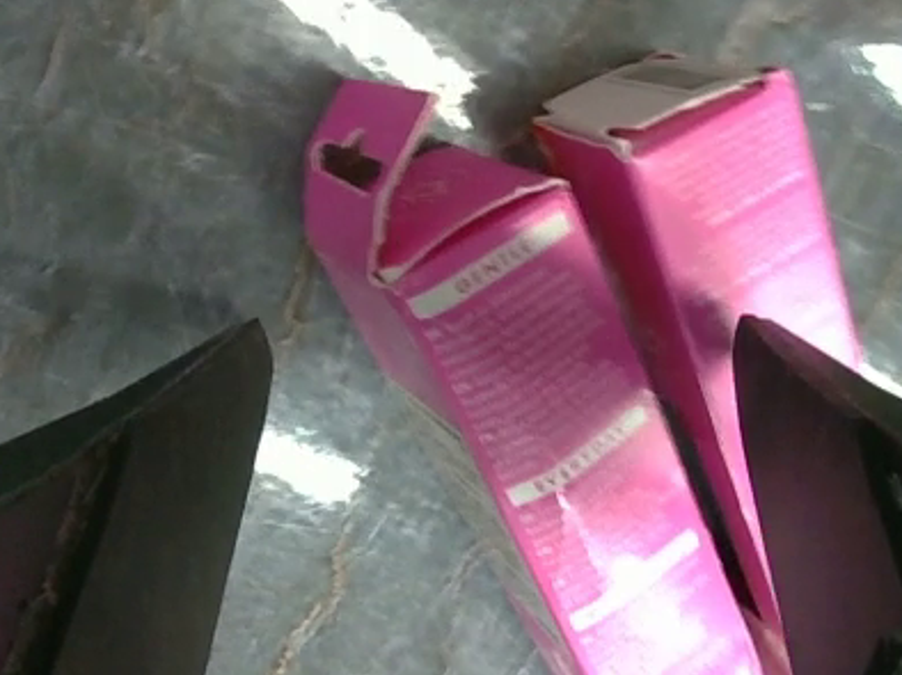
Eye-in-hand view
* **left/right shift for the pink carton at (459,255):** Left: 0.2 in.
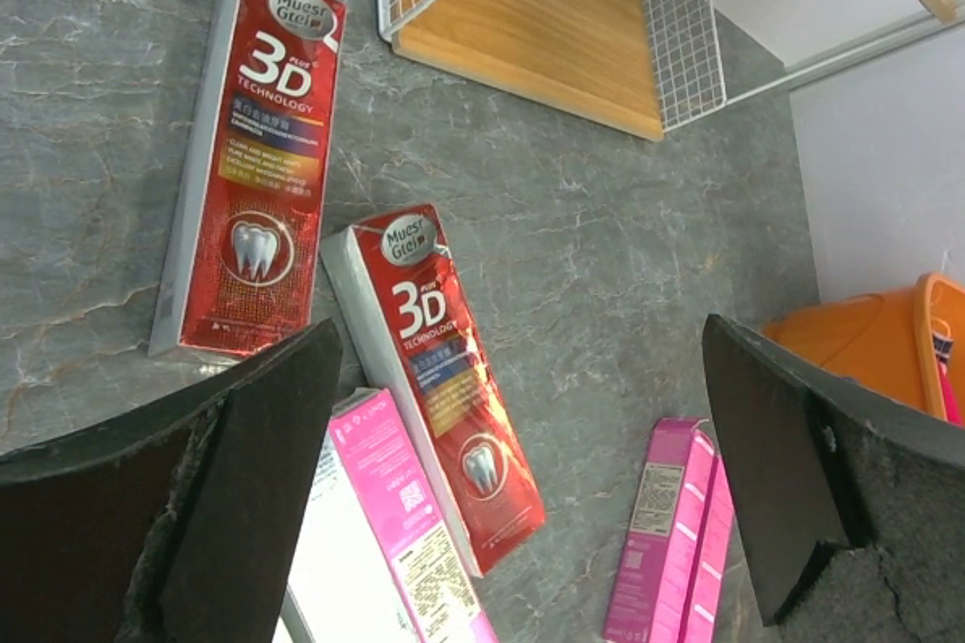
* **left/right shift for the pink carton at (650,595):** Right: 3.4 in.
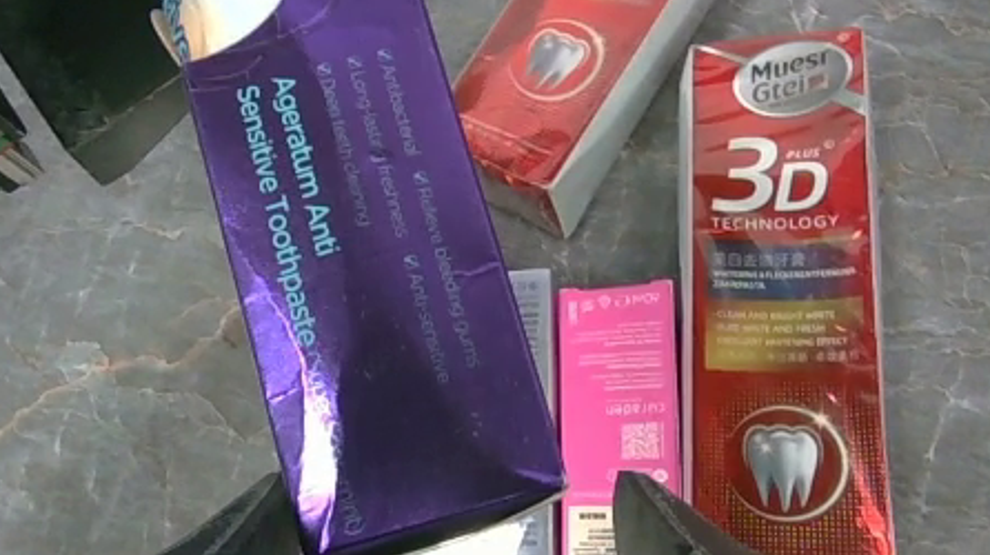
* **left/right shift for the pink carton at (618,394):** Right: 2.0 in.
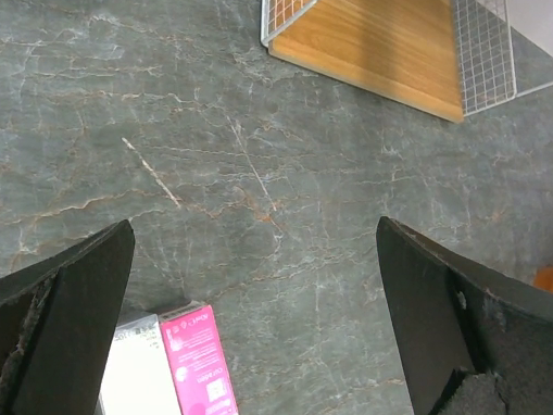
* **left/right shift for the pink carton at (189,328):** Left: 1.8 in.
